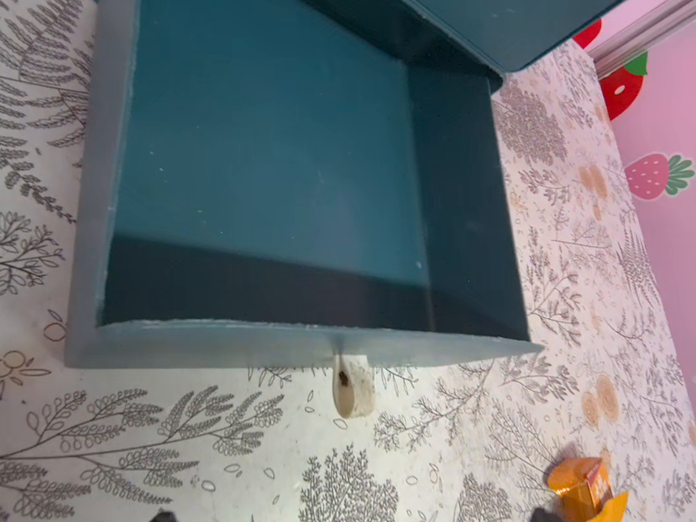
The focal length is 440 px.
Q: Is the open drawer at (x=266, y=157) nearer the camera than the surface at (x=123, y=519), or is it the reverse?
A: the surface at (x=123, y=519)
Q: which one closer to camera, the surface at (x=548, y=286) or the surface at (x=596, y=180)?
A: the surface at (x=548, y=286)
Q: Estimate the distance that separates the open drawer at (x=266, y=157) and the surface at (x=596, y=180).
A: 459mm
